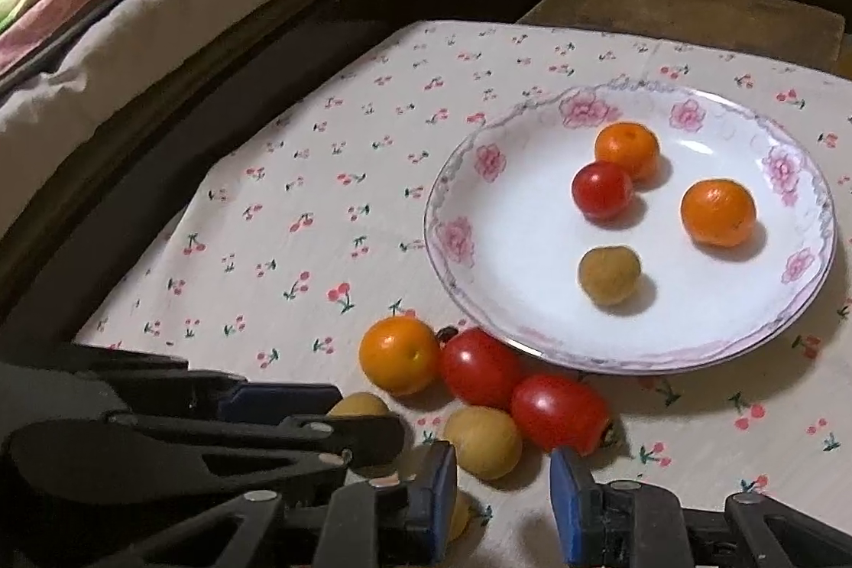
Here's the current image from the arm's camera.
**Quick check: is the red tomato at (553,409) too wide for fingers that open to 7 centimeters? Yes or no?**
No

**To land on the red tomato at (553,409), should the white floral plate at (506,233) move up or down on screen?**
Down

